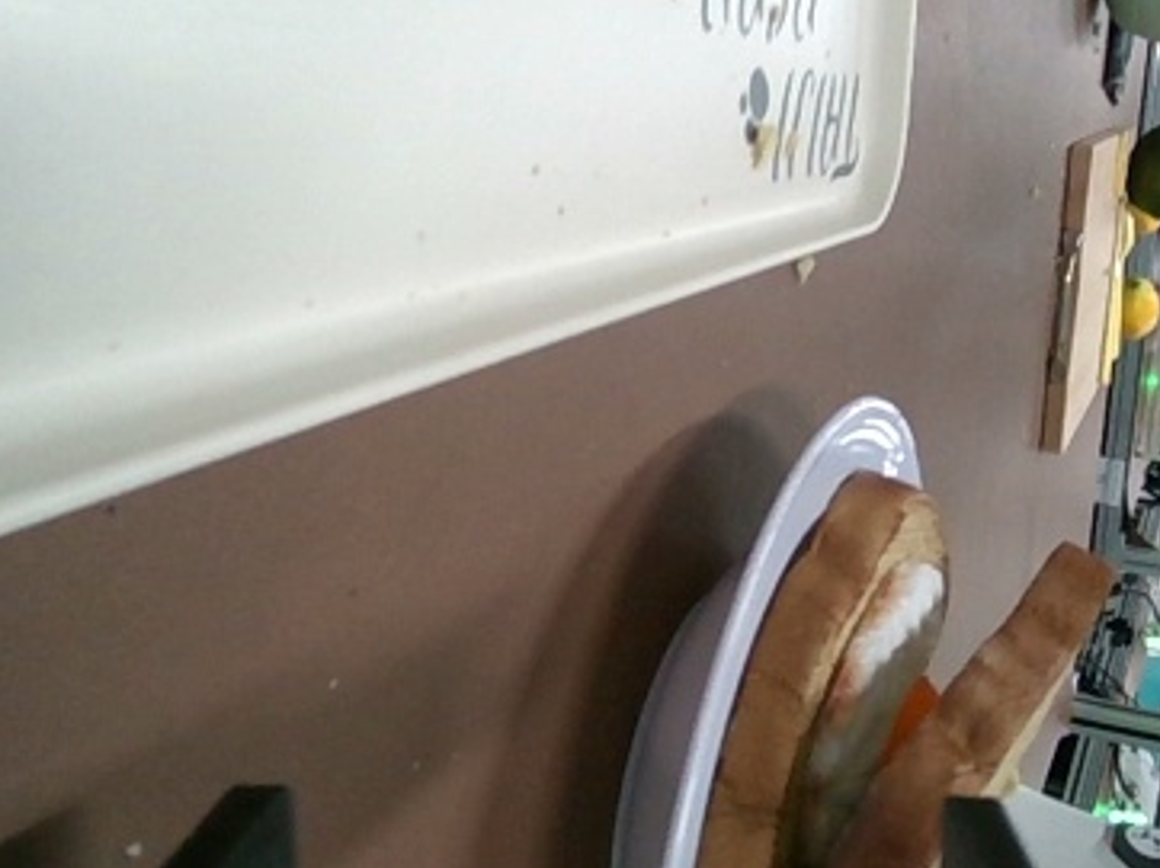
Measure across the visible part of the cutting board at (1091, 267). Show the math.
Physical size ~ 24.5 cm
Opposite edges: (1076, 433), (1103, 136)
Apparent size = sqrt((1103 - 1076)**2 + (433 - 136)**2) = 298 px
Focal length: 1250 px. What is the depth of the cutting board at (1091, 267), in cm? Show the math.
Distance from the camera = focal length * physical size / apparent size = 1250 * 24.5 / 298 = 102.8 cm
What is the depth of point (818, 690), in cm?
29.3
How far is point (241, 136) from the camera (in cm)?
15.4
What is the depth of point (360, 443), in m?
0.186
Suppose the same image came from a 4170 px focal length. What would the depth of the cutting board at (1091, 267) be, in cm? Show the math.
Distance from the camera = focal length * physical size / apparent size = 4170 * 24.5 / 298 = 342.8 cm
